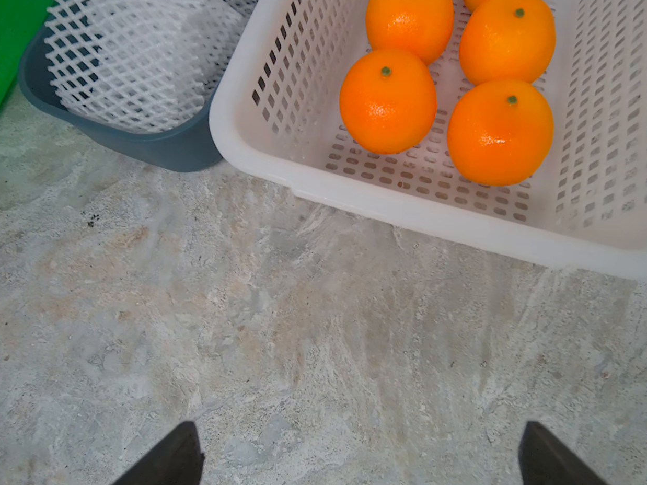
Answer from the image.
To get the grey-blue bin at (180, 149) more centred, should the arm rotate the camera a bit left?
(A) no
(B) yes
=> (B)
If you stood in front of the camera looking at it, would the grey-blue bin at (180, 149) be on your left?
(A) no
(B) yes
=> (A)
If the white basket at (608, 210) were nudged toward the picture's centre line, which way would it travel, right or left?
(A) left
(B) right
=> (A)
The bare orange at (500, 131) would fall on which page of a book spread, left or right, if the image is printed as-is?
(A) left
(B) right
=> (B)
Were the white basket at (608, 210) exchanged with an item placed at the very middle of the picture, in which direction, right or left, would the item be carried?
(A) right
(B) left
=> (A)
